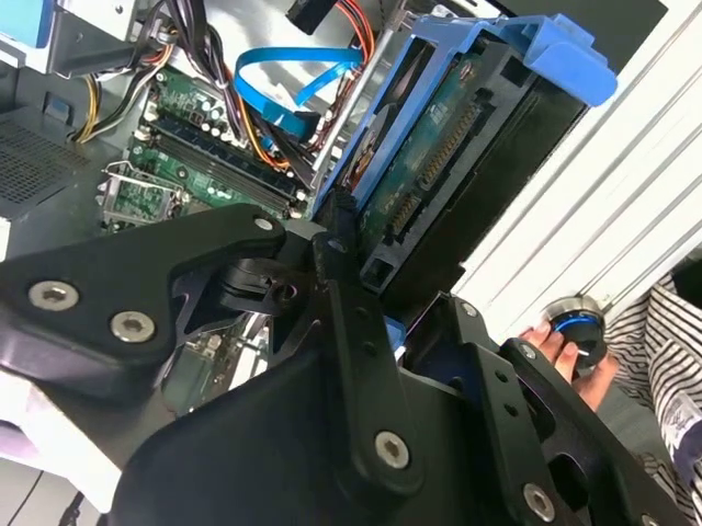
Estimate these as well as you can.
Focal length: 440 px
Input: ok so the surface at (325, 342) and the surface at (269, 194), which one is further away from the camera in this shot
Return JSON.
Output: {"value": "surface at (269, 194)"}
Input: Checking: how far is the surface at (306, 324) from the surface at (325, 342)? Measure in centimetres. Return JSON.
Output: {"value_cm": 1.6}
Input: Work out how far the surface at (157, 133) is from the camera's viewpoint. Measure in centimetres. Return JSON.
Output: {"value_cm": 37.6}
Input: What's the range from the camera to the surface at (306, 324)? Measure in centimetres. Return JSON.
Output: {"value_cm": 9.8}
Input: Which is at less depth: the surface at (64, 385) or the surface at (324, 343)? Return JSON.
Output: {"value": "surface at (64, 385)"}
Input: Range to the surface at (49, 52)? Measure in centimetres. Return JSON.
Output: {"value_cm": 22.3}
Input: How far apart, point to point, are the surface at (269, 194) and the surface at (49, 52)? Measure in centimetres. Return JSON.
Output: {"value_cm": 20.3}
